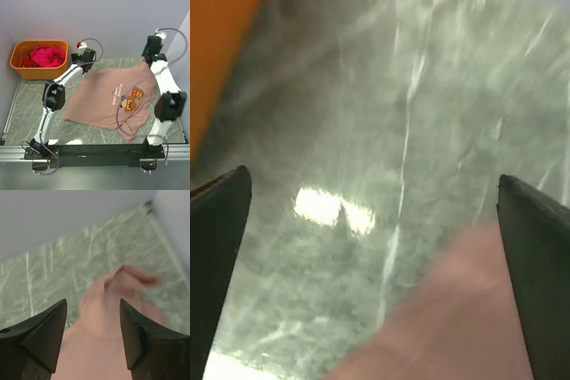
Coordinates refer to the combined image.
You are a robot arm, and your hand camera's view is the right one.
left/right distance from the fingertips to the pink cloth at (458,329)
45mm to the right.

